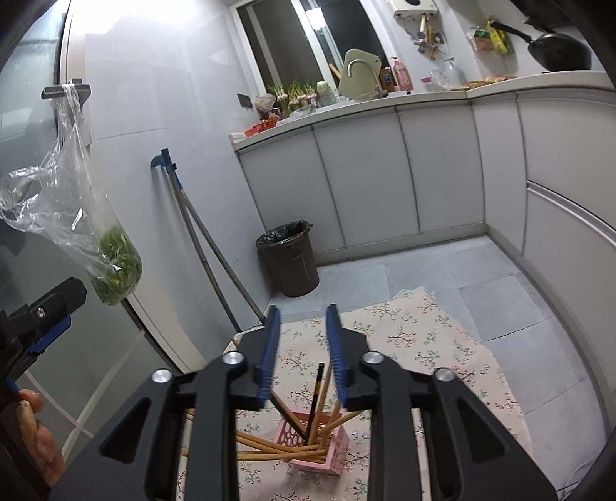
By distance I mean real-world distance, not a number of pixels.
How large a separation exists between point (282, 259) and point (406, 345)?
740 mm

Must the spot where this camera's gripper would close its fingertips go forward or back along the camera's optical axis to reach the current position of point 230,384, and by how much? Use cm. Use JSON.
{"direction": "back", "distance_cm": 6.2}

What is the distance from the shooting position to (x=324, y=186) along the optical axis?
1119mm

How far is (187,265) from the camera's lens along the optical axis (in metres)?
0.695

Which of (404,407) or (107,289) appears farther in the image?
(107,289)

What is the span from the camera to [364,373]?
74 mm

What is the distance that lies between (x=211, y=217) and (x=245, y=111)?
0.865 meters

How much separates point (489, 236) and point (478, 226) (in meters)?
0.095

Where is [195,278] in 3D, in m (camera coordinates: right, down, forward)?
(-0.359, 0.076, 0.722)

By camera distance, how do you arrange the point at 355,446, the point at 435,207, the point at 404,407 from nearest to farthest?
the point at 404,407 < the point at 355,446 < the point at 435,207

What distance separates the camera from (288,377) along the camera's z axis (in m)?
0.420

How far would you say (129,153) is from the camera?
1.627 ft

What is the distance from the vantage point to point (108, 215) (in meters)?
0.256

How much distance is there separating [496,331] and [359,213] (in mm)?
832

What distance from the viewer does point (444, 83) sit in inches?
38.62

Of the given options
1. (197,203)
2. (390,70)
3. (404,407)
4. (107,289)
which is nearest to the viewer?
(404,407)

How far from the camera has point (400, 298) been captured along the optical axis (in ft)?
1.686

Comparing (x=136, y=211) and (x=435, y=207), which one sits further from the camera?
(x=435, y=207)

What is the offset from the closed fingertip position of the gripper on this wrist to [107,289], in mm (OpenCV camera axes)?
(-273, 11, 113)

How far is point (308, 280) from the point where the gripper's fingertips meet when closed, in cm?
101.5

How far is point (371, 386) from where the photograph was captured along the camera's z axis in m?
0.068

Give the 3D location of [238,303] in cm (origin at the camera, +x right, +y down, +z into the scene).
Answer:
(-26.5, 20.0, 93.1)

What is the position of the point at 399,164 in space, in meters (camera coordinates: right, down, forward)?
(0.446, -0.423, 0.993)

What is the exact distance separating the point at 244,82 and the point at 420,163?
4.231ft

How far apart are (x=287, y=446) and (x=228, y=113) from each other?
53.52 inches

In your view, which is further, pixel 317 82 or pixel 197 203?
pixel 317 82

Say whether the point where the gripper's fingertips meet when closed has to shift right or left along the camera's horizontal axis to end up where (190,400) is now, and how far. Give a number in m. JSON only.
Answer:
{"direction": "left", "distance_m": 0.040}
